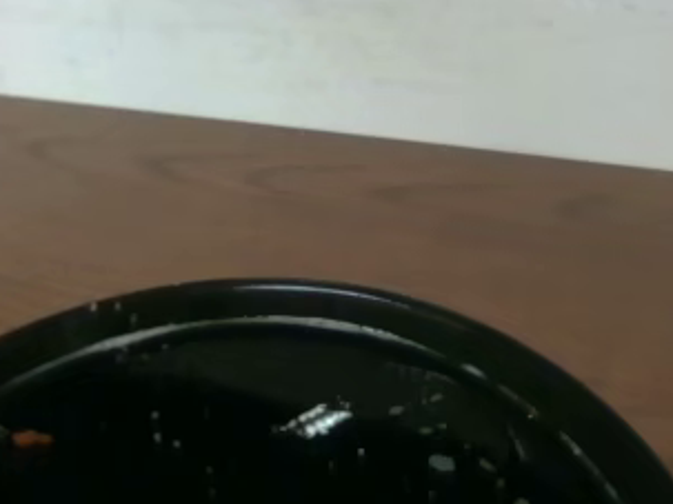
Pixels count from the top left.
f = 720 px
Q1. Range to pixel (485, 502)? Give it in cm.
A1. Roughly 29.1 centimeters from the viewpoint.

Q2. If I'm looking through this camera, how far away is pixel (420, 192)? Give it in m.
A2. 0.546 meters, roughly.

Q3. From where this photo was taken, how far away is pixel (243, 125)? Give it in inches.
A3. The depth is 26.1 inches.

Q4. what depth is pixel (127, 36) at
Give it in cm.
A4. Maybe 67.0 centimeters.

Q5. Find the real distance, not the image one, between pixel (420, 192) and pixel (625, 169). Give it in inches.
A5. Roughly 7.1 inches.

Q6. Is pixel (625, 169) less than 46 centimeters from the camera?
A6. No

